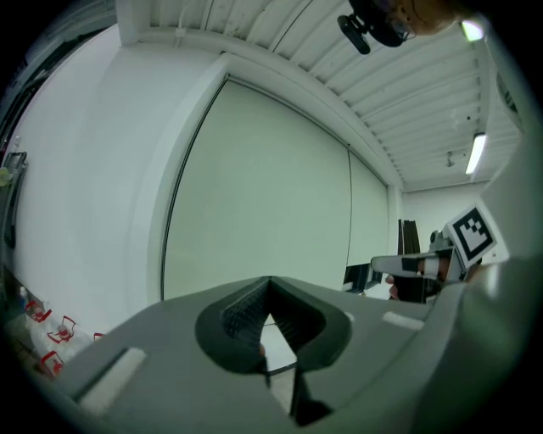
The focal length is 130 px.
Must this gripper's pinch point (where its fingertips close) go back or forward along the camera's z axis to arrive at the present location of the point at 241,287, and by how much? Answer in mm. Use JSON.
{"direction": "back", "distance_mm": 29}

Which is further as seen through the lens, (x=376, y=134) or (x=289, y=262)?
(x=376, y=134)

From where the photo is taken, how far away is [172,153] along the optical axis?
47.0 centimetres

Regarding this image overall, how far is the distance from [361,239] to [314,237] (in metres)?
0.857

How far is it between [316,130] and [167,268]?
172.4 cm

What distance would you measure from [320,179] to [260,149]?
2.006ft

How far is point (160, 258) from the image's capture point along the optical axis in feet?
1.743

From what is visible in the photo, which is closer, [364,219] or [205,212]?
[205,212]

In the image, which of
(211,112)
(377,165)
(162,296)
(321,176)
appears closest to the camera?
(162,296)

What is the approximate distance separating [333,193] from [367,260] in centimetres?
112.8

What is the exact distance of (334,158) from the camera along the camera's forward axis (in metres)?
1.276

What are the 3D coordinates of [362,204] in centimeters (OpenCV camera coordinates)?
(122.7, -15.1, 147.4)

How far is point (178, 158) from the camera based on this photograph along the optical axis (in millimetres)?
560

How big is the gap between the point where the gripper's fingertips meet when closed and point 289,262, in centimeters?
83.5

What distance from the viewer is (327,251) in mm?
1070

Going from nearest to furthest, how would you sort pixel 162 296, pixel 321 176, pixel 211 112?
1. pixel 162 296
2. pixel 211 112
3. pixel 321 176

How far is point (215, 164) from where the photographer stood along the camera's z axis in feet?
2.339

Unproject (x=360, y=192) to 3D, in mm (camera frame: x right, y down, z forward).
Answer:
(1188, -307, 1470)

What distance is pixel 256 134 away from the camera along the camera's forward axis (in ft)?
2.815

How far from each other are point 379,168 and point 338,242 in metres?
1.762

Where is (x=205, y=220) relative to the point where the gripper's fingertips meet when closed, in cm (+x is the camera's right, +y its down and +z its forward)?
(-36.3, -2.7, 55.5)

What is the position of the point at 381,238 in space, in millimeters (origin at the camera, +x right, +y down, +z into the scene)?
(1885, 382, 1749)

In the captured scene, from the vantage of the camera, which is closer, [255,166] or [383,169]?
[255,166]

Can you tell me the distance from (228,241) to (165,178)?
0.461 m

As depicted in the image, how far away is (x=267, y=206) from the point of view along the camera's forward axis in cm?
84.4

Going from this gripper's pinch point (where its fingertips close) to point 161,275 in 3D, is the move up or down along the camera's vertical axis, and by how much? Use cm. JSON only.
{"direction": "down", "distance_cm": 25.9}

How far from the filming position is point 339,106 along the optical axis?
107.0 centimetres
